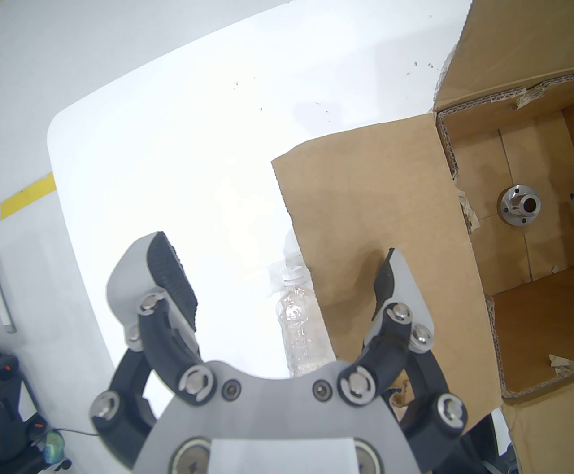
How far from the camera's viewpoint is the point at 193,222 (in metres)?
0.34

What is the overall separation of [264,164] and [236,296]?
20.5 centimetres

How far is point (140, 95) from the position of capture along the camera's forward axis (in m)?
0.33

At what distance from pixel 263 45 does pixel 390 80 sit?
0.621ft

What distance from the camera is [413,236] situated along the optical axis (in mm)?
136

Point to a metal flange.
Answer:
(520, 206)

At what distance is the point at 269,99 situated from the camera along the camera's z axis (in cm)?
30.7

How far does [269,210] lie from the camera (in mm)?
321

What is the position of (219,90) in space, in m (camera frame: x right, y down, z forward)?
(-0.089, -0.222, 0.314)

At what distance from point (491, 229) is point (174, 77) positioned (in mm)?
519

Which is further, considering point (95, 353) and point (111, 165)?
point (95, 353)

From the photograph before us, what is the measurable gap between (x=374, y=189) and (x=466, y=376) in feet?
0.48

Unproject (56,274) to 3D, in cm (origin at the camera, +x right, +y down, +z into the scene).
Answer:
(-121.7, 19.2, 109.1)

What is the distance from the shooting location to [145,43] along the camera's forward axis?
3.041ft

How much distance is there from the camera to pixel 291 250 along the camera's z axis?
32.1 centimetres

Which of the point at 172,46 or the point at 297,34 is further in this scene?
the point at 172,46

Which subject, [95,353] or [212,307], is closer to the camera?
[212,307]

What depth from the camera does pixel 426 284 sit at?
137 millimetres
